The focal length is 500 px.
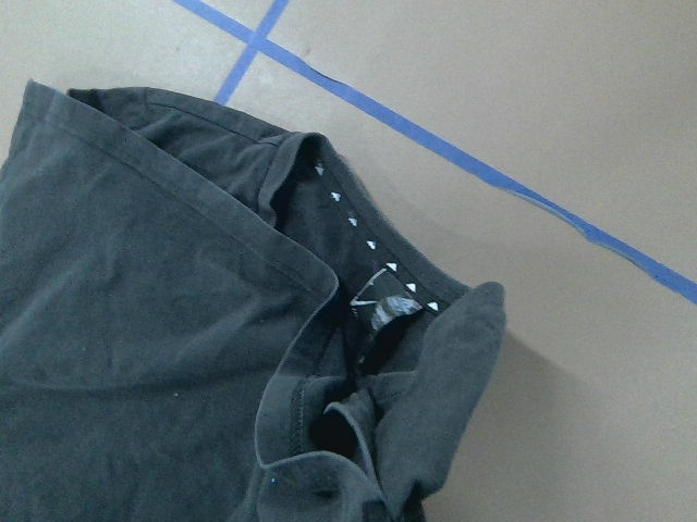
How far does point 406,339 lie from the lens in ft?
0.986

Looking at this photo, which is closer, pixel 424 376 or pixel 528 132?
pixel 424 376

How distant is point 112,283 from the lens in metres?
0.348

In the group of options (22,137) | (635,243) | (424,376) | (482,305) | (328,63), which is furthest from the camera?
(22,137)

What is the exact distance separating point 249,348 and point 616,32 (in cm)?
29.8

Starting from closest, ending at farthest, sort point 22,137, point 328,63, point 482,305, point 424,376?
point 424,376 < point 482,305 < point 328,63 < point 22,137

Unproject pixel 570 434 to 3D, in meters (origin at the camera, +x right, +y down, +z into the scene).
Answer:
(0.127, 0.101, 0.291)

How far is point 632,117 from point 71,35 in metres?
0.407

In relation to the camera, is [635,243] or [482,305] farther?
[635,243]

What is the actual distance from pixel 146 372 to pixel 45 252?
0.389 ft

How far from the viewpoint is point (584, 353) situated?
0.961 feet

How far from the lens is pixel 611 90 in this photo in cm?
30.3

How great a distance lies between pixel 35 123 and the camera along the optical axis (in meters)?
0.374

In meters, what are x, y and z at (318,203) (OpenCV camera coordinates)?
(-0.021, -0.036, 0.329)

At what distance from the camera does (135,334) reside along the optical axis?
336 millimetres

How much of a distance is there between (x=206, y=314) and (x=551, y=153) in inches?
9.43

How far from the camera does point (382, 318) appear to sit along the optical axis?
30.1cm

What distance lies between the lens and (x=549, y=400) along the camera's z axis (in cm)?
29.5

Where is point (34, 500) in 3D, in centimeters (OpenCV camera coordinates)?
(-21.8, 16.7, 34.6)

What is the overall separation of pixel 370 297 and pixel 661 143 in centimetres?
19.3

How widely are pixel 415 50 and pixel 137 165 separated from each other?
0.206 metres

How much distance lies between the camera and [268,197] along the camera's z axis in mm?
327

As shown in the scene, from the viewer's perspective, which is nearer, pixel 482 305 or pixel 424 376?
pixel 424 376
